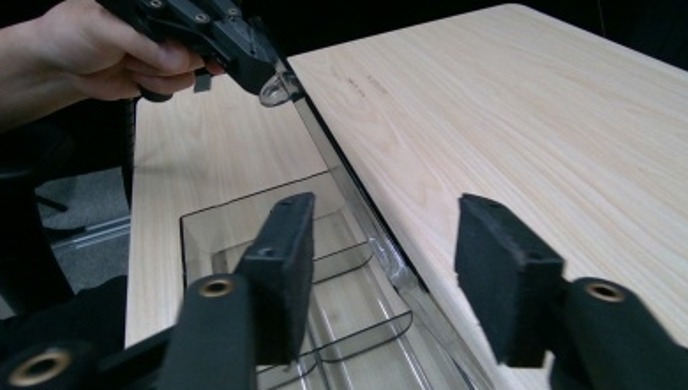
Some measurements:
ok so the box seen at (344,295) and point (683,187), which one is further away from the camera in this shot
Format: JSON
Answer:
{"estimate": "point (683,187)"}
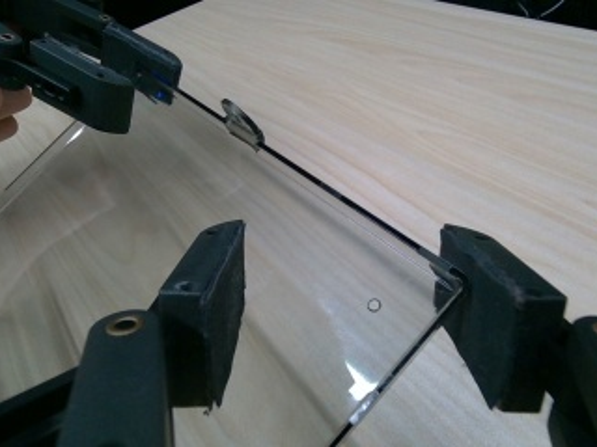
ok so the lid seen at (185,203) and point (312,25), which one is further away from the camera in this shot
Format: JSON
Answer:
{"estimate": "point (312,25)"}
